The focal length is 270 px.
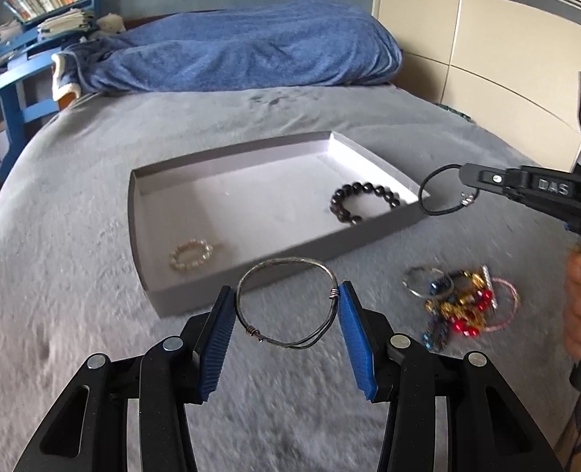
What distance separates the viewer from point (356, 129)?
1.726ft

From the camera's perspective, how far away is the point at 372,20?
873 mm

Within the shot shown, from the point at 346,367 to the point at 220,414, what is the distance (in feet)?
0.289

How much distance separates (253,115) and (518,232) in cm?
54.2

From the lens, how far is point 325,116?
56.9cm

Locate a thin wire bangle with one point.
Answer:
[285, 303]

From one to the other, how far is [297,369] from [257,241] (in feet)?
0.413

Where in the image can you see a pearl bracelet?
(191, 256)

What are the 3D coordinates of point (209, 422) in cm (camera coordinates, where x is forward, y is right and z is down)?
(13.1, -4.9, 11.4)

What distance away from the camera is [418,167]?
40.7cm

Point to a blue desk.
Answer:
(18, 76)

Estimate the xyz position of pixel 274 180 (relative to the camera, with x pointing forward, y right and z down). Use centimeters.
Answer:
(33.5, -2.0, -7.0)

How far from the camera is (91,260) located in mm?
214

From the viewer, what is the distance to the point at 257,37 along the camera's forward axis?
84.0 centimetres

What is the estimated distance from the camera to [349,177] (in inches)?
13.83

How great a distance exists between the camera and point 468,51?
0.984 metres

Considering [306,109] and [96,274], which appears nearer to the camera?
[96,274]

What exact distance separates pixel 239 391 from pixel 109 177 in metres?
0.347

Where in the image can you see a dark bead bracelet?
(364, 202)

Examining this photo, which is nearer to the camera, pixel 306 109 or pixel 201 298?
pixel 201 298

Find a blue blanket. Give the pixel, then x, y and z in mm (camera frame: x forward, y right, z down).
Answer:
[243, 49], at (797, -168, -668)

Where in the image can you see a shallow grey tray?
[251, 202]

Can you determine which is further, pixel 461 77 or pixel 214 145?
pixel 461 77
